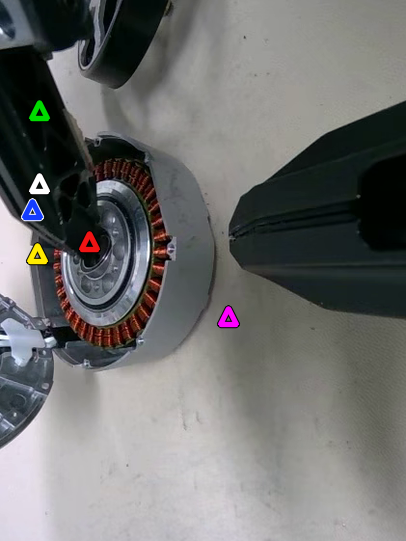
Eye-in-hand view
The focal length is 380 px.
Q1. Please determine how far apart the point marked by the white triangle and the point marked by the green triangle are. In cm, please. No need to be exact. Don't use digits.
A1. Two centimetres.

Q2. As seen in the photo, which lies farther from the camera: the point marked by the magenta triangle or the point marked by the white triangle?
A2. The point marked by the magenta triangle.

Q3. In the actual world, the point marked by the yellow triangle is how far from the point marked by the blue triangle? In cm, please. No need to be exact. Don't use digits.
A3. Seven centimetres.

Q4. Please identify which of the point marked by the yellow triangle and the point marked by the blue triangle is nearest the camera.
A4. The point marked by the blue triangle.

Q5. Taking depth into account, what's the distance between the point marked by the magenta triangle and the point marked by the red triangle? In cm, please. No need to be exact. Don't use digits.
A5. Six centimetres.

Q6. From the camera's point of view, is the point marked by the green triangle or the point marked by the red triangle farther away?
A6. The point marked by the red triangle.

